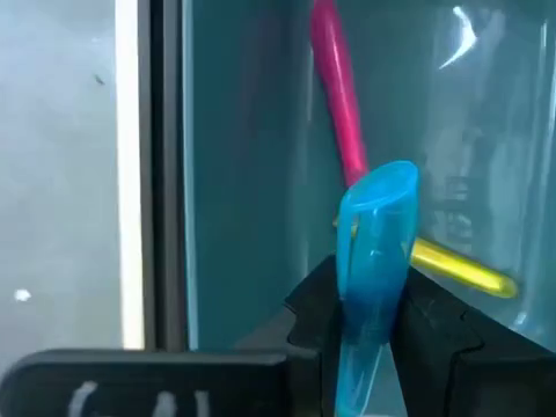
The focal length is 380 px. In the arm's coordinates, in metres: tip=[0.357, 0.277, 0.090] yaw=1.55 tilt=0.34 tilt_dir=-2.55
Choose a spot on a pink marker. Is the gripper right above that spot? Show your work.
Pink marker: pixel (326, 27)
Where the gripper would land: (369, 277)
Error right in the picture ≈ -0.026 m
Error up in the picture ≈ 0.095 m
Picture right, in the arm's axes = (cos(yaw), sin(yaw)) = (cos(1.55), sin(1.55)) = (0.021, 1.000)
Picture up, in the arm's axes = (-sin(yaw), cos(yaw)) = (-1.000, 0.021)
Move = error right · picture right + error up · picture up = -0.026 · (0.021, 1.000) + 0.095 · (-1.000, 0.021) = (-0.096, -0.024) m
Goal = tip + move = (0.357, 0.277) + (-0.096, -0.024) = (0.261, 0.253) m
Distance to move = √((-0.096)² + (-0.024)²) = 0.099 m
Lined up (within 0.02 m)? 0.099 ≥ 0.02, so no
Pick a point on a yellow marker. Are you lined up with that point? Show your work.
Yellow marker: pixel (433, 258)
Where the gripper would land: (369, 277)
Error right in the picture ≈ 0.021 m
Error up in the picture ≈ -0.007 m (measured parallel to the ground, though from here the point appears above the landing spot)
Picture right, in the arm's axes = (cos(yaw), sin(yaw)) = (cos(1.55), sin(1.55)) = (0.021, 1.000)
Picture up, in the arm's axes = (-sin(yaw), cos(yaw)) = (-1.000, 0.021)
Move = error right · picture right + error up · picture up = 0.021 · (0.021, 1.000) + (-0.007) · (-1.000, 0.021) = (0.007, 0.021) m
Goal = tip + move = (0.357, 0.277) + (0.007, 0.021) = (0.364, 0.298) m
Distance to move = √(0.007² + 0.021²) = 0.022 m
Lined up (within 0.02 m)? 0.022 ≥ 0.02, so no
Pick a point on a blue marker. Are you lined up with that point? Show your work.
Blue marker: pixel (377, 226)
Where the gripper would land: (369, 277)
Error right in the picture ≈ 0.007 m
Error up in the picture ≈ 0.019 m
Picture right, in the arm's axes = (cos(yaw), sin(yaw)) = (cos(1.55), sin(1.55)) = (0.021, 1.000)
Picture up, in the arm's axes = (-sin(yaw), cos(yaw)) = (-1.000, 0.021)
Move = error right · picture right + error up · picture up = 0.007 · (0.021, 1.000) + 0.019 · (-1.000, 0.021) = (-0.019, 0.007) m
Goal = tip + move = (0.357, 0.277) + (-0.019, 0.007) = (0.338, 0.284) m
Distance to move = √((-0.019)² + 0.007²) = 0.02025 m
Lined up (within 0.02 m)? 0.02025 ≥ 0.02, so no
